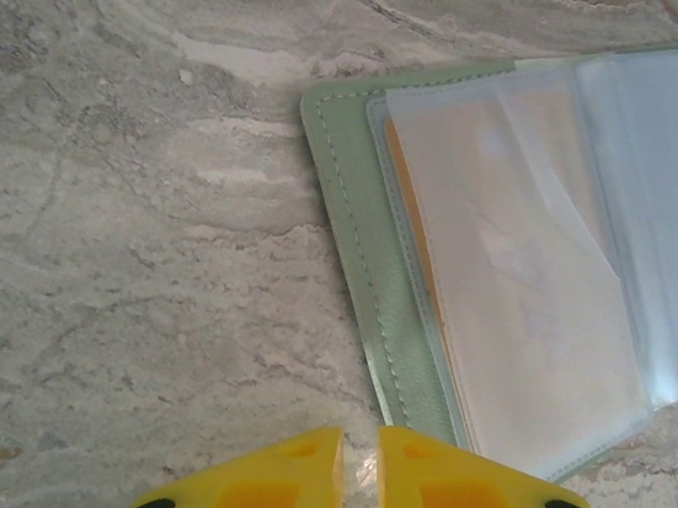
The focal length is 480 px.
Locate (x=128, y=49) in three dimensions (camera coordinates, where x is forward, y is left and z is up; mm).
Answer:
(92, 39, 38)

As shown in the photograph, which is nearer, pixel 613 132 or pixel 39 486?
pixel 39 486

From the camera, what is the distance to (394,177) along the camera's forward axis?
0.112 meters

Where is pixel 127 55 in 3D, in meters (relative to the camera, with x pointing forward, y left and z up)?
(0.092, 0.040, 0.037)

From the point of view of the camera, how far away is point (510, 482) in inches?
2.57

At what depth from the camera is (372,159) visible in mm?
110

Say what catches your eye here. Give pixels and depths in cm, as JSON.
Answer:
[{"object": "tan card", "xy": [411, 209], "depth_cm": 11.3}]

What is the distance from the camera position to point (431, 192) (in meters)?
0.115

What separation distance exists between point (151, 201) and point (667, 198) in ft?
0.476

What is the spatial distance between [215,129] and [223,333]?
1.59 inches

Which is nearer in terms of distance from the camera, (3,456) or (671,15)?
(3,456)

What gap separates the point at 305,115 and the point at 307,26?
0.020 m

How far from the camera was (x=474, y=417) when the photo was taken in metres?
0.115

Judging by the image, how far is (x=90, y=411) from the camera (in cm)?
8.5

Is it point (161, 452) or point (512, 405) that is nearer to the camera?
point (161, 452)

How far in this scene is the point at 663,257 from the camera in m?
0.143

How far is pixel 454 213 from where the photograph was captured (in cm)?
11.8
